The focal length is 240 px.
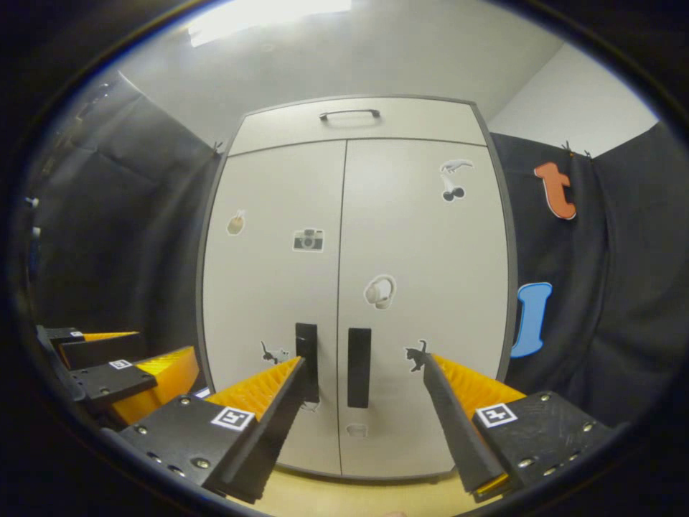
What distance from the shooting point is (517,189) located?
2.006ft

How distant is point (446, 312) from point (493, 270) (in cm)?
10.2

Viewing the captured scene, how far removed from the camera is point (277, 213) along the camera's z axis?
35.5 centimetres

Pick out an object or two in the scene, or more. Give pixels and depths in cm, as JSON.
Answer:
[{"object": "cabinet", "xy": [349, 301], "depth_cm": 31.7}]

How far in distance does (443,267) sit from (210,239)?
1.283ft

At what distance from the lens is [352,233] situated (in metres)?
0.33

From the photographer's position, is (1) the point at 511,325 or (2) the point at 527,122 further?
(2) the point at 527,122

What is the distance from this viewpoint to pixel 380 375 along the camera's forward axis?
0.30 meters

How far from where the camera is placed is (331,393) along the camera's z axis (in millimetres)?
307

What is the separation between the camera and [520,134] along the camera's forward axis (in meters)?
1.20

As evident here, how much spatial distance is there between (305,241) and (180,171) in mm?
640

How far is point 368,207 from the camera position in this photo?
0.33m

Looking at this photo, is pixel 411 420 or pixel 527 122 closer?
pixel 411 420

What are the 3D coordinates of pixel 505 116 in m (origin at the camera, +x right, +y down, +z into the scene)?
(1.485, -1.576, 1.371)

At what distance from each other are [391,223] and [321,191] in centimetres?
12.4

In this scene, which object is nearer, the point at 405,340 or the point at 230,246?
the point at 405,340

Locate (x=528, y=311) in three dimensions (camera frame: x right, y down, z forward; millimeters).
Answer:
(616, 200, 572)

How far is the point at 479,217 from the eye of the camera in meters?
0.30
